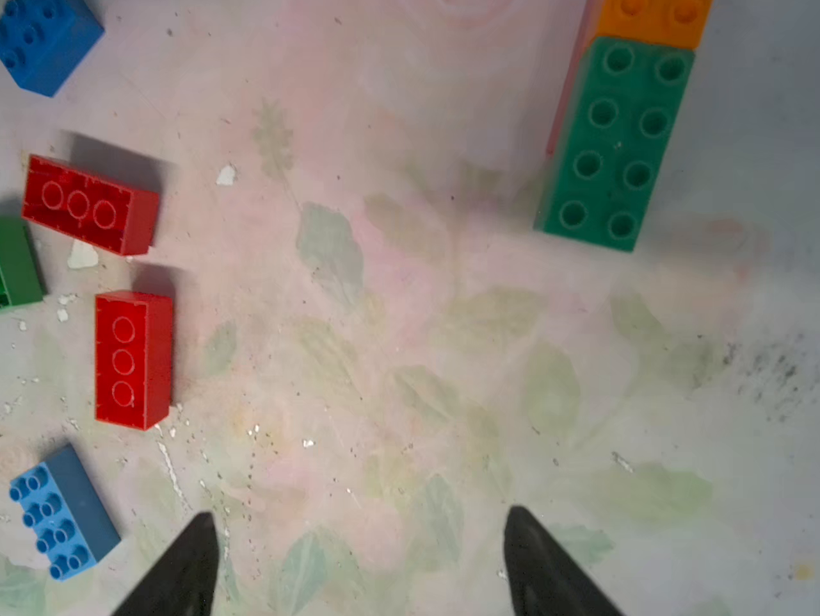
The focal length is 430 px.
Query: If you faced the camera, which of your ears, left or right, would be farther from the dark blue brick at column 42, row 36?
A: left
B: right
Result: A
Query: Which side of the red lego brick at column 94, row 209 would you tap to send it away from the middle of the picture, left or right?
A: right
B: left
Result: A
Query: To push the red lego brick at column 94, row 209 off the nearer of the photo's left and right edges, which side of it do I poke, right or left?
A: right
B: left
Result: A
